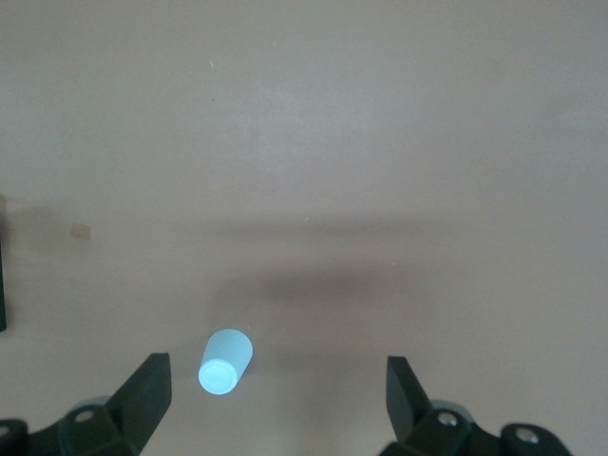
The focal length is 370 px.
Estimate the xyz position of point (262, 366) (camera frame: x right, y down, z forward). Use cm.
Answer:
(-7.3, 22.9, 61.3)

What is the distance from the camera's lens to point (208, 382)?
52.8 centimetres

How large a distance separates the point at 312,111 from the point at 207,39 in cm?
18.0

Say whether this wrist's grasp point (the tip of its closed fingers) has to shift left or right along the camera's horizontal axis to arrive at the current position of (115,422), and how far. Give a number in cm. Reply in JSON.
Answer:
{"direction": "left", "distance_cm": 4.8}

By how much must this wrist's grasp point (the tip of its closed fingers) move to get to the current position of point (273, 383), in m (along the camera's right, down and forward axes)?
(-0.045, 0.200, 0.455)

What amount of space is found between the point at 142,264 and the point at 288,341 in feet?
0.87

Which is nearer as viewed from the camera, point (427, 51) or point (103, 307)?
point (427, 51)

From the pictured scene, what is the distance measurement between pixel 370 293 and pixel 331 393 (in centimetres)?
19.1

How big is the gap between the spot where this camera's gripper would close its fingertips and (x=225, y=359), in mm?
402

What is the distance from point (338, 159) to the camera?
0.55 metres

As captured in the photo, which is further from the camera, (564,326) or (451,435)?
(564,326)

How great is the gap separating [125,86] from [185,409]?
53.1cm

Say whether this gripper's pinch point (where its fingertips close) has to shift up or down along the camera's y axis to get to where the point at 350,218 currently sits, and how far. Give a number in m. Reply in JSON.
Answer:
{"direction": "up", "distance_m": 0.077}

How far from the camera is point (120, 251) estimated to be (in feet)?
1.90

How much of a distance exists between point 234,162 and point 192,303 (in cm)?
23.6

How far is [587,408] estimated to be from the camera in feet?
2.05

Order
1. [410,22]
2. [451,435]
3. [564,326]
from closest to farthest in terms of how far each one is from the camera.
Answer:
[451,435] < [410,22] < [564,326]

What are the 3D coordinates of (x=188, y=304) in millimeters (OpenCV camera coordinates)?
(-191, 121, 594)

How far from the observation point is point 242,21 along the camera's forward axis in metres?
0.52

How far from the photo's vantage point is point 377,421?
632 millimetres

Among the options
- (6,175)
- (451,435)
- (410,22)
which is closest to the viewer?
(451,435)

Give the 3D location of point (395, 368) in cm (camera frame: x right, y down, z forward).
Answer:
(3.5, 5.4, 14.3)

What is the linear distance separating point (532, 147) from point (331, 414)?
53.9cm

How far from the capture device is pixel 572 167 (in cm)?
55.3

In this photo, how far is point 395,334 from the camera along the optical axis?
1.975ft

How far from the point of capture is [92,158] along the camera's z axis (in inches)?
21.74
